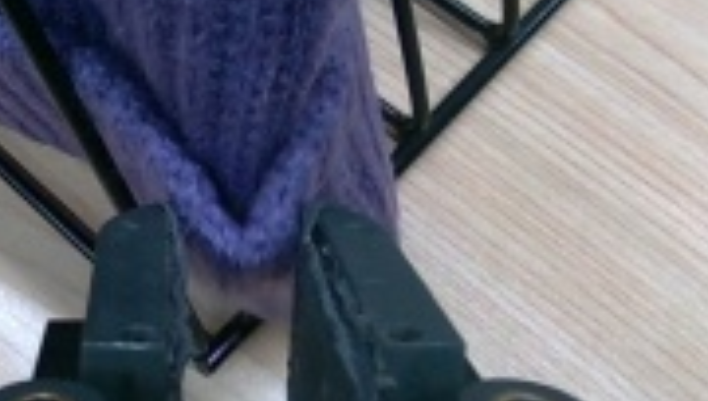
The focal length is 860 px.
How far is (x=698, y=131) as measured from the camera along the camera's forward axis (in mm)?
195

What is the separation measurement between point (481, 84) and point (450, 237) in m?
0.035

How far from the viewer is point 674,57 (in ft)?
0.664

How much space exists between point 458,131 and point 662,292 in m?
0.049

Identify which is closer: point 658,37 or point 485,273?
point 485,273

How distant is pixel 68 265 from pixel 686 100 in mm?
132

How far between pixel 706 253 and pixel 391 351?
0.127 metres

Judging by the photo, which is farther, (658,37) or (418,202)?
(658,37)

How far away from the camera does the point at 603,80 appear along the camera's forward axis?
0.197m

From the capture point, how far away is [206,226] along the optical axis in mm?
87

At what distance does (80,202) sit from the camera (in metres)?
0.163

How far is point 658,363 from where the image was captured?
171 millimetres

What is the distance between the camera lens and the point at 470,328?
16.7cm

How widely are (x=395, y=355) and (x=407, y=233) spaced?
3.94 inches

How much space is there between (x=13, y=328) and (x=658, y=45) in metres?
0.149

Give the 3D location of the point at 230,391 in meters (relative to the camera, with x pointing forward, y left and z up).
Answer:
(0.154, 0.022, -0.035)

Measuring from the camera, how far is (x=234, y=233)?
87 mm

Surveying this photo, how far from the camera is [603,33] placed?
202 millimetres

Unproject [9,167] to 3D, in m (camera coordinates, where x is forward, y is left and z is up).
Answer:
(0.163, 0.069, 0.007)

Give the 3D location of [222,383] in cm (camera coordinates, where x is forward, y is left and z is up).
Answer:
(15.4, 2.4, -3.3)
